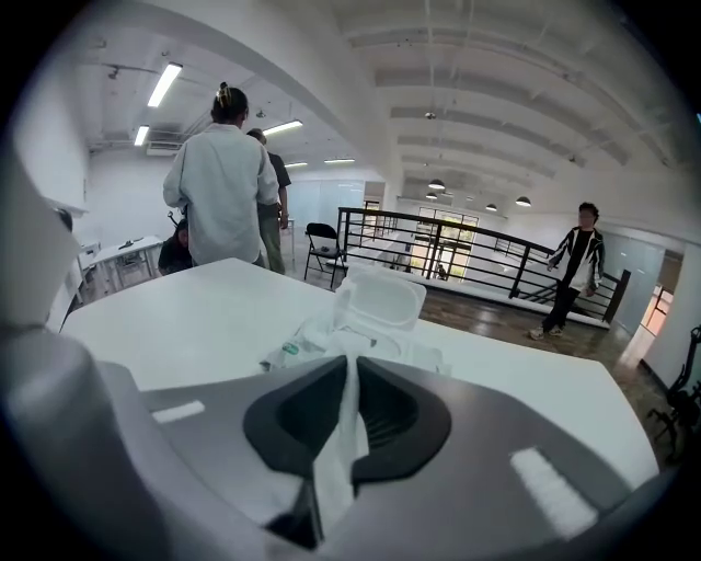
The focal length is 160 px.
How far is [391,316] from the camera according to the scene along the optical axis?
15.5 centimetres

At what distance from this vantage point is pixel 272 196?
0.708 meters

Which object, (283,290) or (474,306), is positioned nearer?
(283,290)

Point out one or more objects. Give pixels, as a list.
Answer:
- wet wipe [346,423]

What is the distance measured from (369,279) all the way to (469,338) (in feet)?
0.803

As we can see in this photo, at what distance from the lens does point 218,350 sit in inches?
7.17

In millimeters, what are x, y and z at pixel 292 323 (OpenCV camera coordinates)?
(-104, 82, 266)

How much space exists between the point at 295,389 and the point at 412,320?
12.2 cm

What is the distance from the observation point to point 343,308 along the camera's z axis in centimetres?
15.5

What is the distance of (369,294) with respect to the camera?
159mm

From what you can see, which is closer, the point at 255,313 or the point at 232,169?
the point at 255,313

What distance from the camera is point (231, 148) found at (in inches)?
18.37

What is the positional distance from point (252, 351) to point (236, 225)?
625mm

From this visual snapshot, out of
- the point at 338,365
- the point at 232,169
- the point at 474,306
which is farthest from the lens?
the point at 474,306

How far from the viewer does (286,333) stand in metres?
0.240

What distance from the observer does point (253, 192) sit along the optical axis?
60.2cm

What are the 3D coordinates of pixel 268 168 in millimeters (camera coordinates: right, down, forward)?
(-383, -484, 619)

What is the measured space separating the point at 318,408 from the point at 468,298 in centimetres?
268.9
